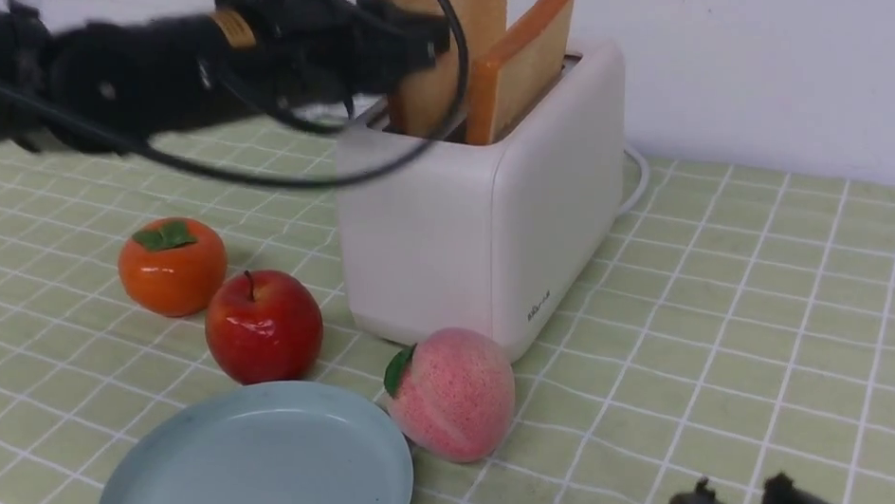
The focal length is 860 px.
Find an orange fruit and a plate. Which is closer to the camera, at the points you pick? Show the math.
Orange fruit: pixel (173, 254), depth ~ 65.3 cm
Plate: pixel (257, 494), depth ~ 52.1 cm
Depths: 52.1 < 65.3
Closer to the camera: plate
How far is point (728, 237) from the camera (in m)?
0.685
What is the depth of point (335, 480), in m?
0.522
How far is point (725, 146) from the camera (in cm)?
77.4
